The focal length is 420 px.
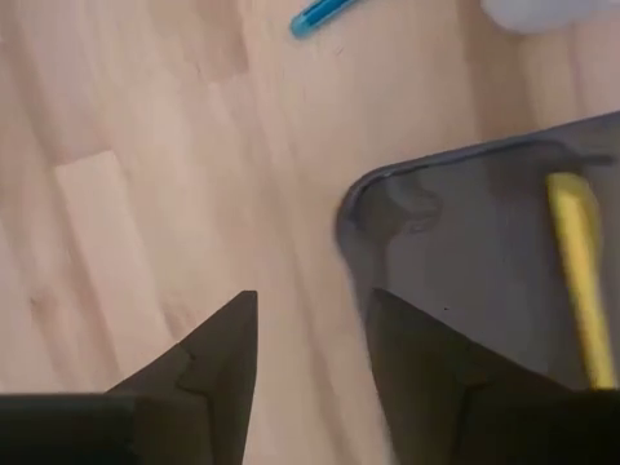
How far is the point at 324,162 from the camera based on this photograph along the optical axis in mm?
238

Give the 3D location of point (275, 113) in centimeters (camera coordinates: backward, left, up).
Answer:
(-23.4, 2.0, 6.7)

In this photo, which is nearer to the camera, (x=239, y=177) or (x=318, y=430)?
(x=239, y=177)

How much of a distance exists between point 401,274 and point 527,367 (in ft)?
0.301

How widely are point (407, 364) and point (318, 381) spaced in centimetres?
19.6

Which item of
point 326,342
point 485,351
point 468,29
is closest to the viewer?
point 485,351

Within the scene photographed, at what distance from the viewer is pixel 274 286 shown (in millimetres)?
254

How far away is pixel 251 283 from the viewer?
0.835 feet

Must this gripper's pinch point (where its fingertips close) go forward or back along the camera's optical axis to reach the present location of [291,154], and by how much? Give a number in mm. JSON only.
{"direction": "forward", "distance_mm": 128}

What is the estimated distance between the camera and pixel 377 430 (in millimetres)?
269

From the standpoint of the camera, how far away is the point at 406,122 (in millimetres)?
231

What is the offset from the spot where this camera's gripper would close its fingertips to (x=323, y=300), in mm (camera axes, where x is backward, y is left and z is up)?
(-144, -6, -22)

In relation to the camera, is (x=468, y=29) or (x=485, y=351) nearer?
(x=485, y=351)

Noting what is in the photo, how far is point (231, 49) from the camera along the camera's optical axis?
0.228 m

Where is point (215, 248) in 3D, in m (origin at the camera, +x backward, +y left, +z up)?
(-0.252, 0.058, -0.010)

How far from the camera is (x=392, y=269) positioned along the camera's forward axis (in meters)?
0.247

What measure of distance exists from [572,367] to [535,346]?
0.93 inches

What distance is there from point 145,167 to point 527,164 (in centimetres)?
21.4

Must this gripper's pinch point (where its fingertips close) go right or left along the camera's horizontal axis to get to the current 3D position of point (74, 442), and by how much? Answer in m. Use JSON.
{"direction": "left", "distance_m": 0.021}

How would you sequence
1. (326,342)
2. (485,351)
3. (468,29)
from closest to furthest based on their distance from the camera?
(485,351), (468,29), (326,342)

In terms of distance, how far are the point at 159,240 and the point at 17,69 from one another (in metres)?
0.134

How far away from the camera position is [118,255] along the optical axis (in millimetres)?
256

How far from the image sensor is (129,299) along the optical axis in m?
0.262

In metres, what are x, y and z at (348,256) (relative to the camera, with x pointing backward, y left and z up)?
(-0.247, -0.022, -0.014)

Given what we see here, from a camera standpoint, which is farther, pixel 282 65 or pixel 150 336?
pixel 150 336

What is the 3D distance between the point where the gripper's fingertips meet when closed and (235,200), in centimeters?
14.8

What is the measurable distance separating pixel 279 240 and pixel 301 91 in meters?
0.086
